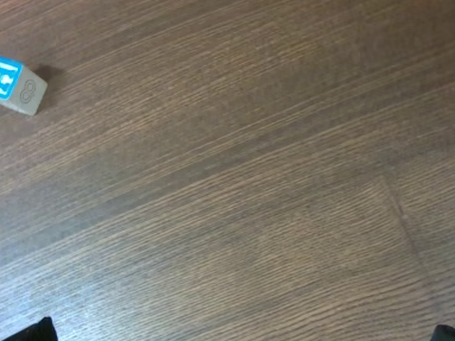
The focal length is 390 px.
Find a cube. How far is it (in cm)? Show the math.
Pixel: (12, 84)
Opposite edges: (4, 105), (22, 64)
Size in the image = sqrt((22 - 4)**2 + (105 - 64)**2) = 45 px
Actual size ~ 3.3 cm
Distance = focal length * actual size / size in the image = 390 * 3.3 / 45 = 28.6 cm
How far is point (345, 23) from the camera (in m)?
0.289
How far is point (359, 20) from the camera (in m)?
0.287
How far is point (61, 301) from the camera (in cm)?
27.8
